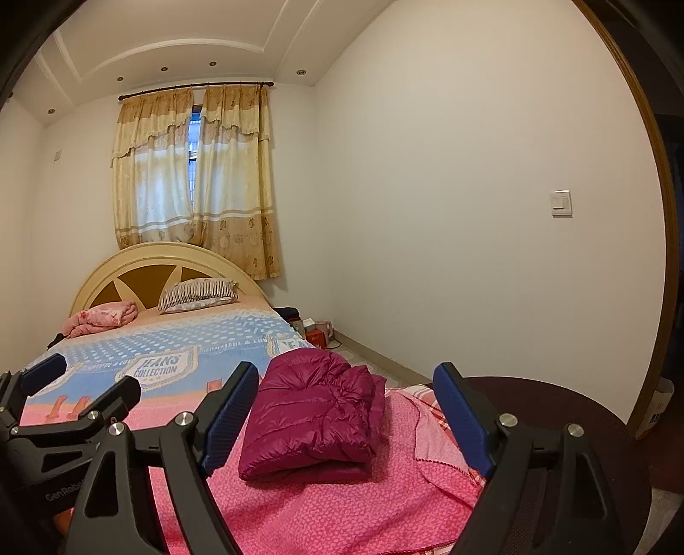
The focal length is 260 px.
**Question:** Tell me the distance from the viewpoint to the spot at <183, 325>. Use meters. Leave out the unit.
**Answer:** 1.215

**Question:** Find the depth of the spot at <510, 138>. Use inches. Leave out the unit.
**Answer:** 29.8

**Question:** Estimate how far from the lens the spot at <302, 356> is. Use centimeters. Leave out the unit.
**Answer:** 55.6

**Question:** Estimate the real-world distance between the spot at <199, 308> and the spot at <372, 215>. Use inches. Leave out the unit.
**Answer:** 52.6

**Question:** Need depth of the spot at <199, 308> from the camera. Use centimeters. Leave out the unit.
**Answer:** 158.9

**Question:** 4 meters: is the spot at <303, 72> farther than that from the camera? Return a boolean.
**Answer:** False

